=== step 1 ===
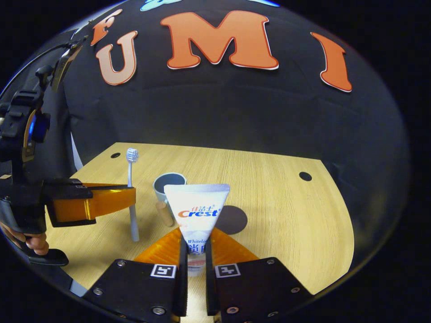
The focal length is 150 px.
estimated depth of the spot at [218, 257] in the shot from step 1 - 3 inches
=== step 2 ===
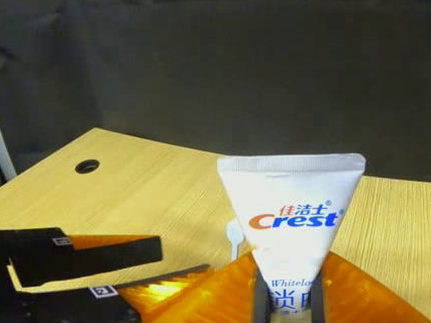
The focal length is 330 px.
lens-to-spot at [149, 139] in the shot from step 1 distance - 25 inches
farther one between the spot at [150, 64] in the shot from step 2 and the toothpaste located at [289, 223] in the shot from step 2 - the spot at [150, 64] in the shot from step 2
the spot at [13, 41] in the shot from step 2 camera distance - 24 inches
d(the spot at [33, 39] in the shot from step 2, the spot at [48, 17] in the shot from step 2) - 3 inches
